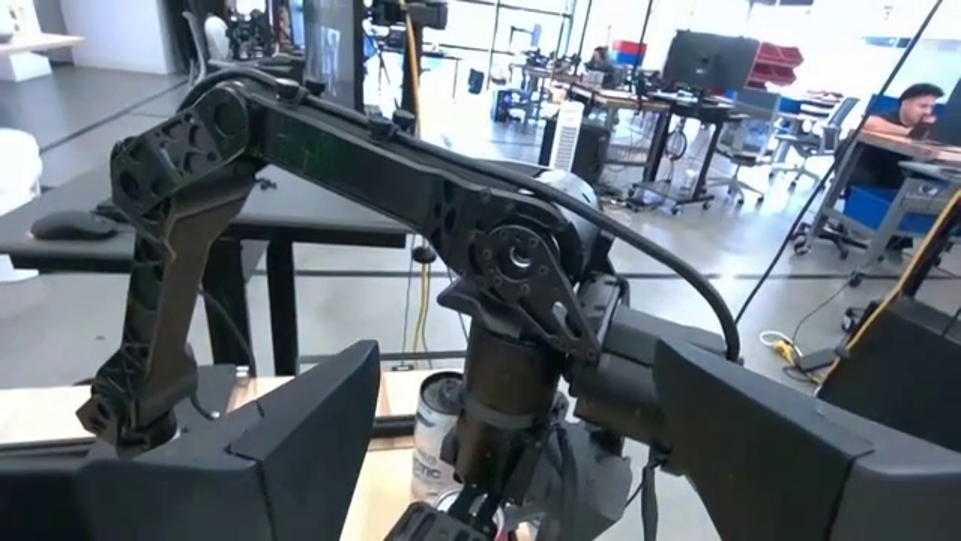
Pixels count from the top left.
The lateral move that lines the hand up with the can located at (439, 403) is 5cm left.
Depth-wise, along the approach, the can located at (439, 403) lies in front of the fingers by 26cm.
